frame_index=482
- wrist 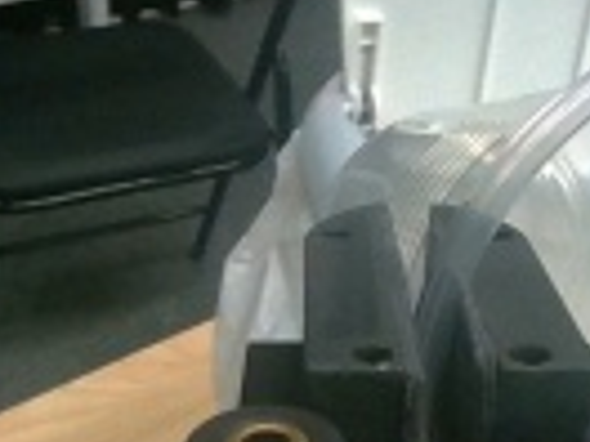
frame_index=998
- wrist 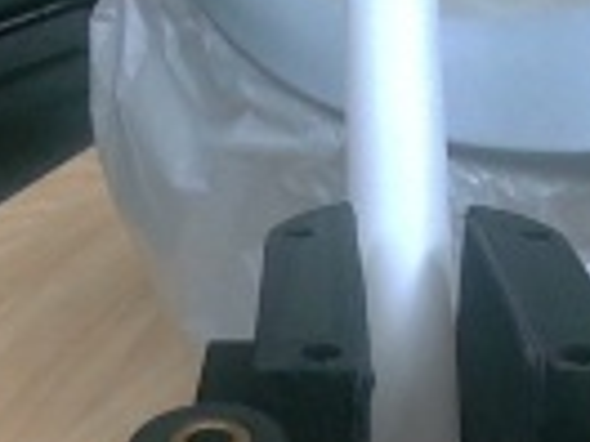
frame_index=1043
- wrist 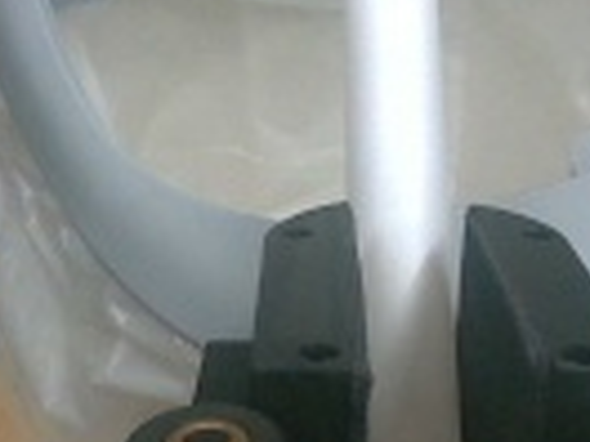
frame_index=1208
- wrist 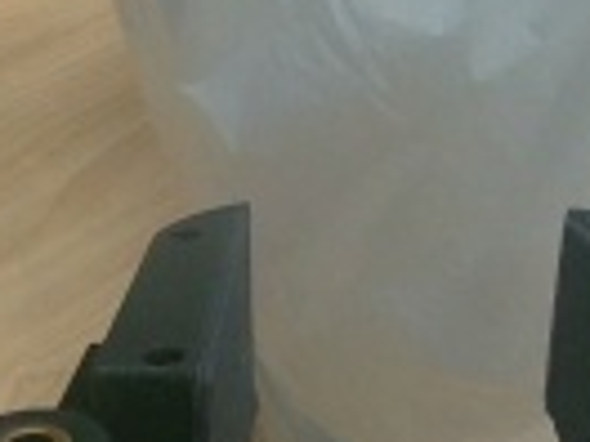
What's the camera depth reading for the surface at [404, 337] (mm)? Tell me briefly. Somewhere near 142 millimeters.
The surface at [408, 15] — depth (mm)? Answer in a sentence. It's about 116 millimeters away.
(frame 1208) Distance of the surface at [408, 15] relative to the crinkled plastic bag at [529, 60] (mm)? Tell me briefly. Somewhere around 16 millimeters.
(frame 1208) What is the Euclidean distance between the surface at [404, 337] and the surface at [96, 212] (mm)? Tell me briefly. About 231 millimeters, straight-line.
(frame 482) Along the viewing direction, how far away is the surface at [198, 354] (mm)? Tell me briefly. Estimated at 567 millimeters.
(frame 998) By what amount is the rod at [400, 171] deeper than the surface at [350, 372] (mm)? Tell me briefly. Something like 38 millimeters.
